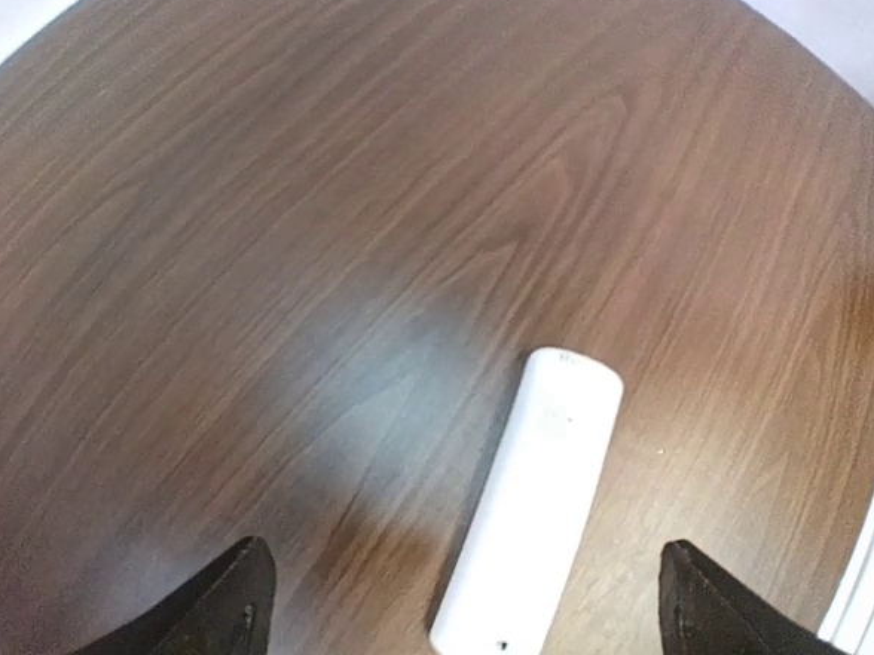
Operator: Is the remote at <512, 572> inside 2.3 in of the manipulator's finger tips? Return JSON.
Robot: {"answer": false}
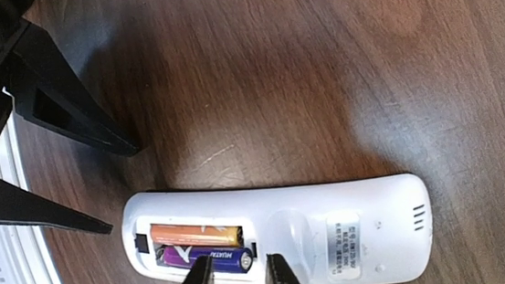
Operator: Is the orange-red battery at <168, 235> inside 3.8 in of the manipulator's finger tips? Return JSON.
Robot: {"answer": true}
